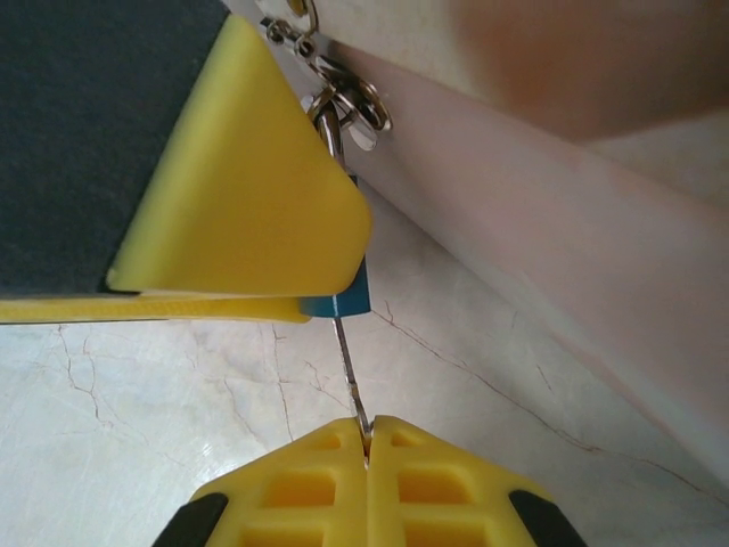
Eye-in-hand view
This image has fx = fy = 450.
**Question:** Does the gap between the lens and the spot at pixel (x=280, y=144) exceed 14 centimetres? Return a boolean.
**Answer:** False

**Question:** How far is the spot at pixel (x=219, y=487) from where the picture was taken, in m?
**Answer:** 0.066 metres

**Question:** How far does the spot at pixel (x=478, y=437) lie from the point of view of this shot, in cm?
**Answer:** 11.3 centimetres

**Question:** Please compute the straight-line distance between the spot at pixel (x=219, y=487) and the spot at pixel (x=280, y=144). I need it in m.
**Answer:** 0.050 metres

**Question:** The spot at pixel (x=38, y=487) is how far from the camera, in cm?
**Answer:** 15.8 centimetres

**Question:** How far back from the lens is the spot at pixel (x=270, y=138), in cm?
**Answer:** 5.9 centimetres

